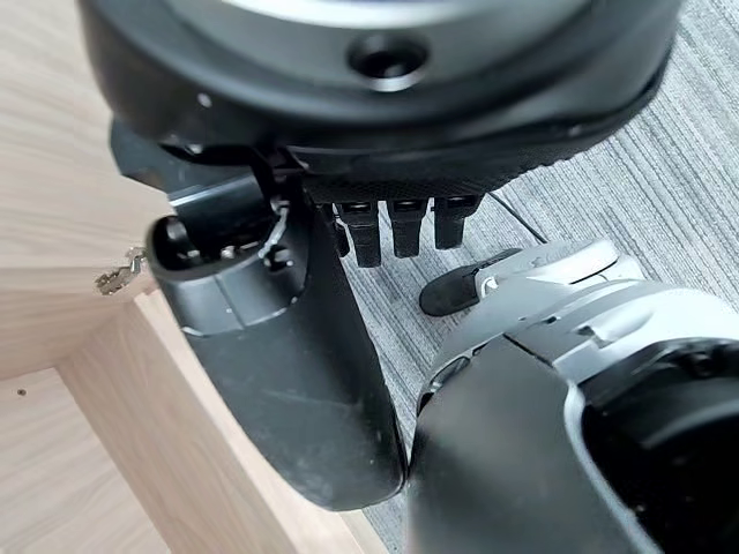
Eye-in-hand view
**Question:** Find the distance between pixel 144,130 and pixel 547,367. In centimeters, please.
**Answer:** My estimate is 10.8 centimeters.

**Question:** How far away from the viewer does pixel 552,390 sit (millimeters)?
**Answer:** The depth is 89 millimeters.

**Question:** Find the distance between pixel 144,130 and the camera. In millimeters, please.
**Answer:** It's 56 millimeters away.

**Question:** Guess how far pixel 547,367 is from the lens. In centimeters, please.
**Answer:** Close to 9.9 centimeters.

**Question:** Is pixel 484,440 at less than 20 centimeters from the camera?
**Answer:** Yes

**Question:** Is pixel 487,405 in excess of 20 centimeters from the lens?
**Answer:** No

